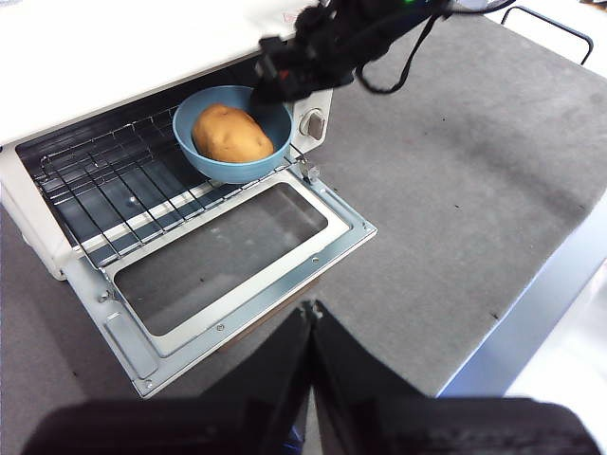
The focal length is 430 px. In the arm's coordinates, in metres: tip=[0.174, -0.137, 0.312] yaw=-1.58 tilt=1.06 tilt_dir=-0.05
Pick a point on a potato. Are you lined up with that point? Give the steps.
Potato: pixel (226, 135)
Spot straight below the gripper: below the image
Error right in the image ≈ -0.074 m
Error up in the image ≈ 0.293 m
Image right, in the arm's axes = (cos(yaw), sin(yaw)) = (cos(-1.58), sin(-1.58)) = (-0.009, -1.000)
Image up, in the arm's axes = (-sin(yaw), cos(yaw)) = (1.000, -0.009)
Move = error right · image right + error up · image up = -0.074 · (-0.009, -1.000) + 0.293 · (1.000, -0.009) = (0.294, 0.071) m
Goal = tip + move = (0.174, -0.137) + (0.294, 0.071) = (0.468, -0.066) m
Length of the move = √(0.294² + 0.071²) = 0.302 m
Lined up (within 0.02 m)? 0.302 ≥ 0.02, so no
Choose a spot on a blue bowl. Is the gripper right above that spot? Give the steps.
Blue bowl: pixel (275, 118)
Spot straight below the gripper: below the image
Error right in the image ≈ -0.026 m
Error up in the image ≈ 0.344 m
Image right, in the arm's axes = (cos(yaw), sin(yaw)) = (cos(-1.58), sin(-1.58)) = (-0.009, -1.000)
Image up, in the arm's axes = (-sin(yaw), cos(yaw)) = (1.000, -0.009)
Move = error right · image right + error up · image up = -0.026 · (-0.009, -1.000) + 0.344 · (1.000, -0.009) = (0.344, 0.023) m
Goal = tip + move = (0.174, -0.137) + (0.344, 0.023) = (0.518, -0.114) m
Length of the move = √(0.344² + 0.023²) = 0.345 m
Lined up (within 0.02 m)? 0.345 ≥ 0.02, so no
